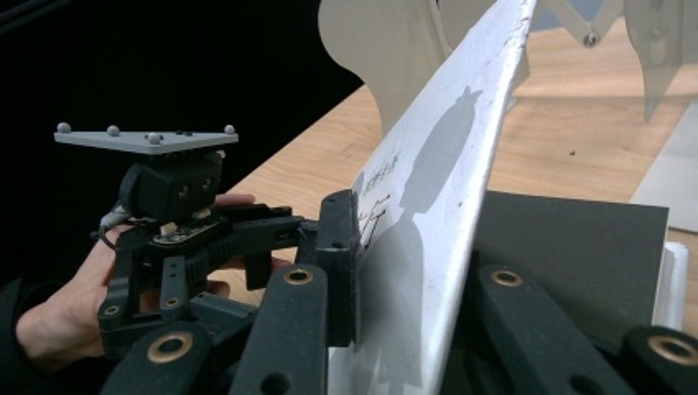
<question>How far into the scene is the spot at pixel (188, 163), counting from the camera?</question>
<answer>About 0.198 meters.</answer>
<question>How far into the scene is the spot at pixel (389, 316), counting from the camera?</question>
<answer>About 0.079 meters.</answer>
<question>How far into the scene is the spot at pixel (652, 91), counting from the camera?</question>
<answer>About 0.224 meters.</answer>
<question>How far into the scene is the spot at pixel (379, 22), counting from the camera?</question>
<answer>About 0.323 meters.</answer>
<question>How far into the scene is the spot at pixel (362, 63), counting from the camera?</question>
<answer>About 0.345 meters.</answer>
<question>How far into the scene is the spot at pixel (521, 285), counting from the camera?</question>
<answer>About 0.069 meters.</answer>
